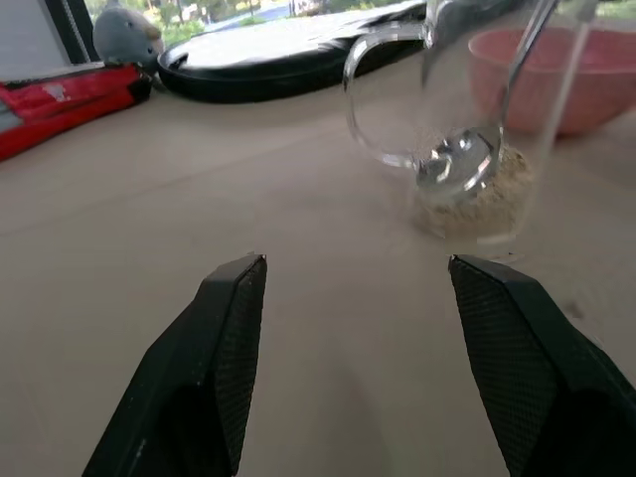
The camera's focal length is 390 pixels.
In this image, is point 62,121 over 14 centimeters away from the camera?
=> yes
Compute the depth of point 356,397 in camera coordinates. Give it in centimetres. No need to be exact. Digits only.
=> 11
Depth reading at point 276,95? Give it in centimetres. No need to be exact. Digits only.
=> 36
